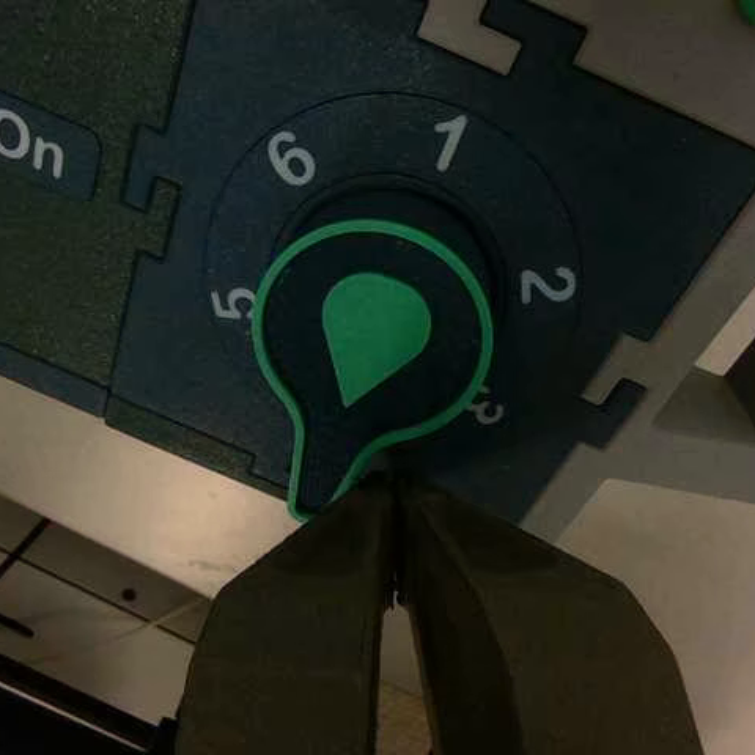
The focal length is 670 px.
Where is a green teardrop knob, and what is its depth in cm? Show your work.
Position in the image: (371, 348)
Endpoints: (266, 382), (491, 330)
Size in pixels = sqrt((491 - 266)**2 + (382 - 330)**2) = 231 px
Real size ~ 4.0 cm
Distance from the camera = focal length * real size / size in pixels = 670 * 4.0 / 231 = 11.6 cm
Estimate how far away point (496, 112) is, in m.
0.112
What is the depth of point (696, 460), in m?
0.138
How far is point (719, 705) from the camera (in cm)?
29.5
